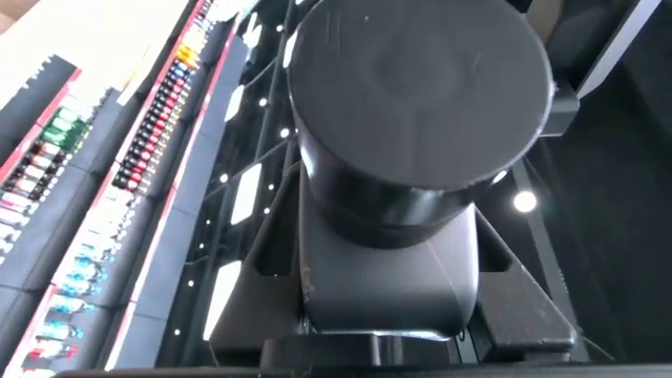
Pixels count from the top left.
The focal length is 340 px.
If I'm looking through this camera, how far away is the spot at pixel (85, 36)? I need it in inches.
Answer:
30.5 in
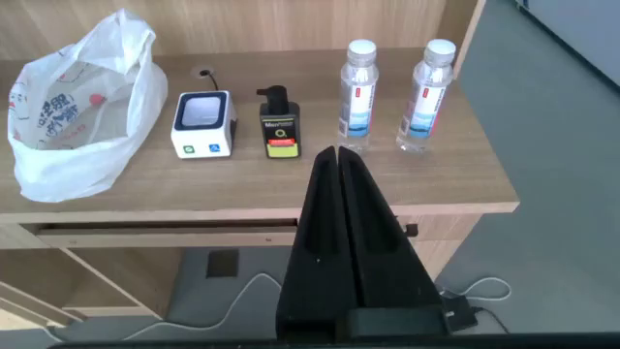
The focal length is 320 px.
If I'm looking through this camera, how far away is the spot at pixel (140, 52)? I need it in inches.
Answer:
23.6 in
